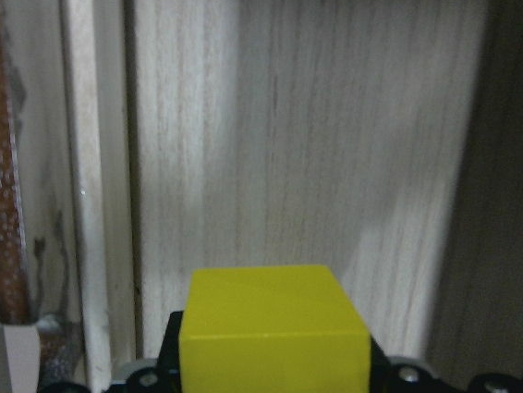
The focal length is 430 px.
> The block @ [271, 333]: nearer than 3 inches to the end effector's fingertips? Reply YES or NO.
YES
